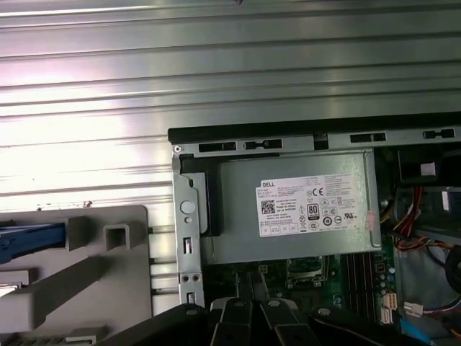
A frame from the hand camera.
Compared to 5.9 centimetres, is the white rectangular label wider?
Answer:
Nope.
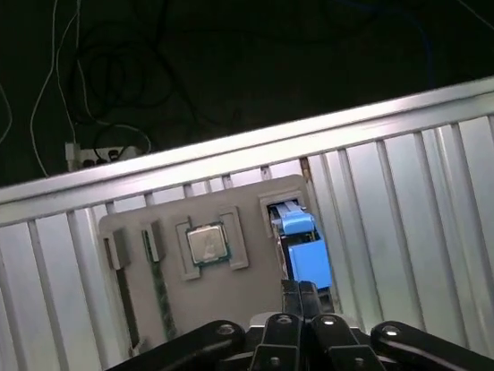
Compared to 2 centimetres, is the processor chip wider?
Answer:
Yep.
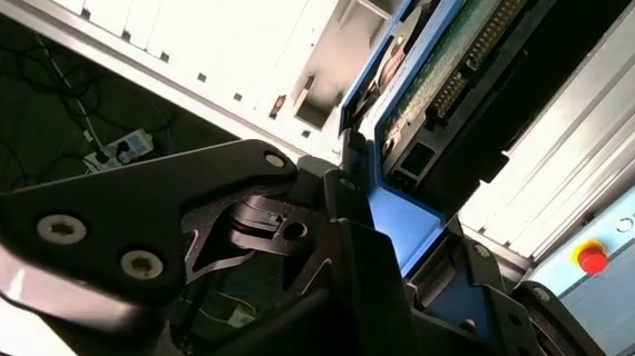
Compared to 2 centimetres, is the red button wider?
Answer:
Yep.
